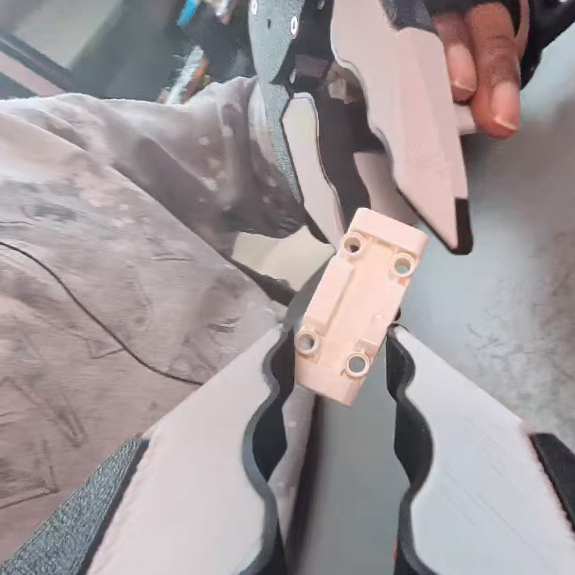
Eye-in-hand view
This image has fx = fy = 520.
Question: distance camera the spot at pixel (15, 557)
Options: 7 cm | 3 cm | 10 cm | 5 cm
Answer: 7 cm

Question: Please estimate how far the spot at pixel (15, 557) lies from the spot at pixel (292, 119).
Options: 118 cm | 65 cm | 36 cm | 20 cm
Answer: 20 cm

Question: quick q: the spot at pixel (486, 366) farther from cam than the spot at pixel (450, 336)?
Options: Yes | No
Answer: No

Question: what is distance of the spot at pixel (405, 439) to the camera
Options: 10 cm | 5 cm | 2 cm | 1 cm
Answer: 10 cm

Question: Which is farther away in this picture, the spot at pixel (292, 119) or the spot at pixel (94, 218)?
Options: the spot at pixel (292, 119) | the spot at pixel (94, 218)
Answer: the spot at pixel (94, 218)

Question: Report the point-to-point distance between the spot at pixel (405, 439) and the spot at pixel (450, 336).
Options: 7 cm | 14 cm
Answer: 14 cm

